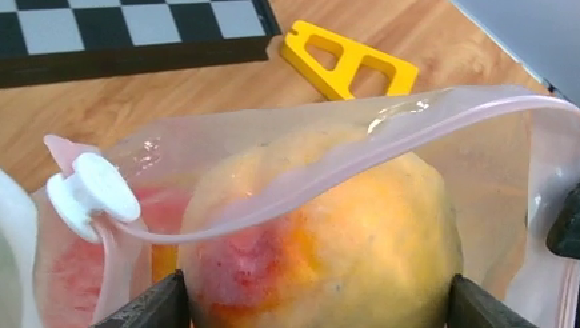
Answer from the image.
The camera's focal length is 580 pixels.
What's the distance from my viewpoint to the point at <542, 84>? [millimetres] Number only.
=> 665
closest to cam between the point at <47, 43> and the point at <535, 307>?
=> point at <535, 307>
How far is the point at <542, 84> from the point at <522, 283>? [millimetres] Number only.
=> 611
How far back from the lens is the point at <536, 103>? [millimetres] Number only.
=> 104
